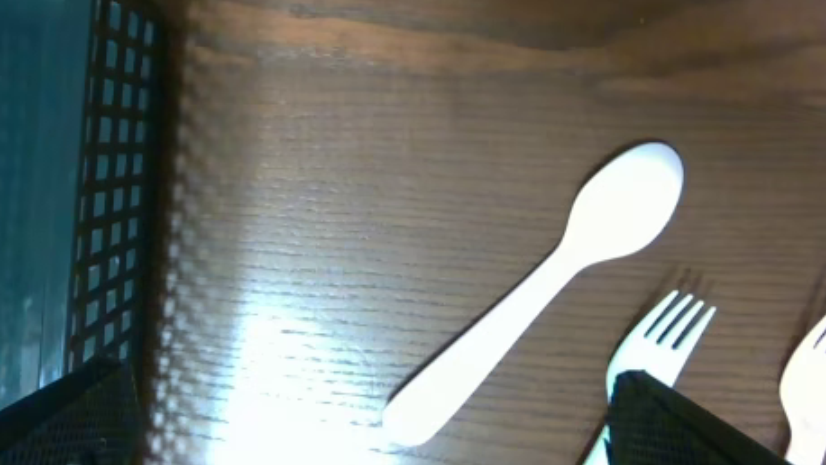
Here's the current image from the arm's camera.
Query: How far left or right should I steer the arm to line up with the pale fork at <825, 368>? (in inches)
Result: Right: 7.0 in
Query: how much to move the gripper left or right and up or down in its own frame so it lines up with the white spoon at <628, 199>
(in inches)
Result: Right: 4.0 in; down: 1.0 in
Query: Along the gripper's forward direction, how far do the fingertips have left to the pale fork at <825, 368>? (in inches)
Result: Approx. 4.3 in
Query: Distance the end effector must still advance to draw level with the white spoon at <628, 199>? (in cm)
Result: Approx. 13.6 cm
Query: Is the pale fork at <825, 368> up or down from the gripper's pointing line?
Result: Down
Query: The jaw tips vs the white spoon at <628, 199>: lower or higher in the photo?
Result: Lower
